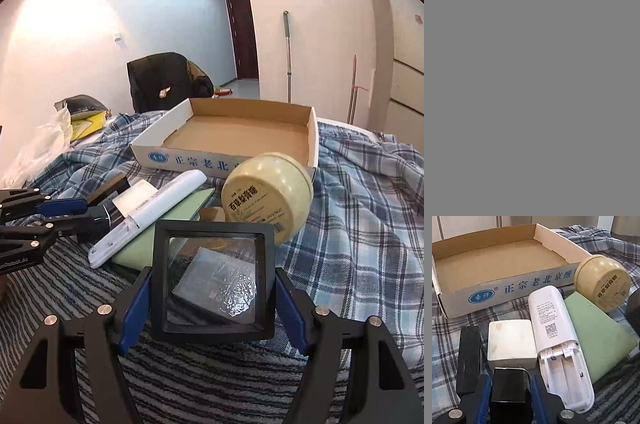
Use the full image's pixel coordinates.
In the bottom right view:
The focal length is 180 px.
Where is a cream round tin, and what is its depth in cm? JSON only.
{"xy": [602, 283], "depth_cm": 18.4}
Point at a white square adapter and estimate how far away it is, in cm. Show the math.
Pixel: (511, 345)
Opposite edges: (488, 344), (535, 344)
Span in pixels = 535 − 488 = 47 px
Real span ≈ 4.4 cm
Distance = focal length × real span / span in pixels = 180 × 4.4 / 47 = 16.9 cm
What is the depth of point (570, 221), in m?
1.24
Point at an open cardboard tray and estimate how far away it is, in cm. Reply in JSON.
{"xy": [464, 300], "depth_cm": 19.6}
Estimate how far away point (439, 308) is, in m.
0.24
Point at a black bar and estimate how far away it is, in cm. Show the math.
Pixel: (468, 358)
Opposite edges: (457, 360), (483, 362)
Span in pixels = √((483 − 457)² + (362 − 360)²) = 26 px
Real span ≈ 2.1 cm
Distance = focal length × real span / span in pixels = 180 × 2.1 / 26 = 14.5 cm
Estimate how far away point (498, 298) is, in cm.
21.5
